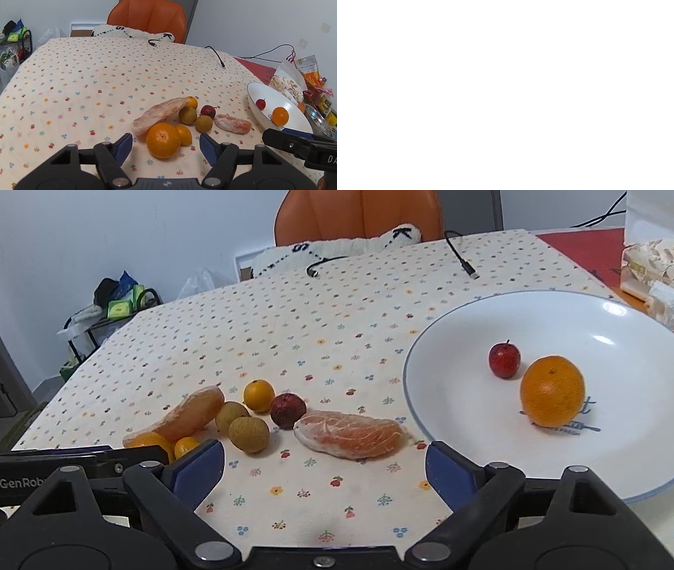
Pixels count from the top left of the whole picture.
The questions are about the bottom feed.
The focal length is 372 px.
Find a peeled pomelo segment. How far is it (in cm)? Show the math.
Pixel: (349, 433)
Opposite edges: (347, 459), (352, 413)
Apparent span = √((352 − 347)² + (459 − 413)²) = 46 px
Physical span ≈ 2.9 cm
Distance from the camera = focal length × physical span / apparent span = 372 × 2.9 / 46 = 23.5 cm
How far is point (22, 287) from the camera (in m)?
1.872
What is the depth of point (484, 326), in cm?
26.5
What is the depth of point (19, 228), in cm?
165.8
